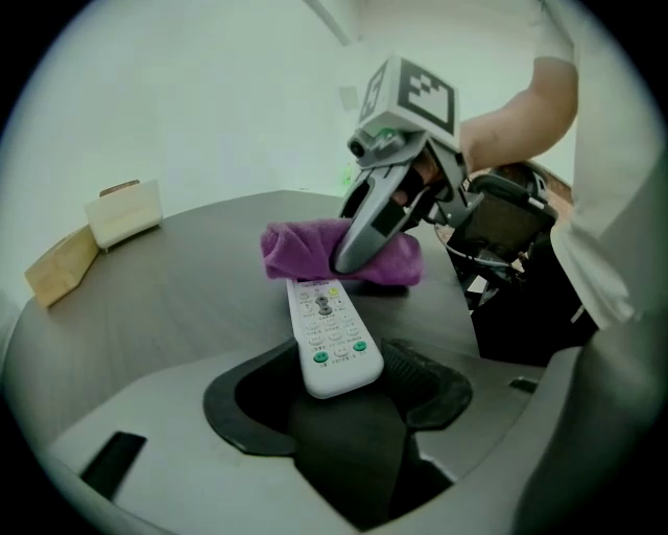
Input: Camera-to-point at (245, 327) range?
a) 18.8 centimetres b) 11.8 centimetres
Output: b) 11.8 centimetres
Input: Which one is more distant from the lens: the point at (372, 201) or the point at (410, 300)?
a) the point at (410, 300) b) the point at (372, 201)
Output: a) the point at (410, 300)
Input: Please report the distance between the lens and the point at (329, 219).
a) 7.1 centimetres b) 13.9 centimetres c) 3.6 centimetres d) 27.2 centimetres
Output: b) 13.9 centimetres
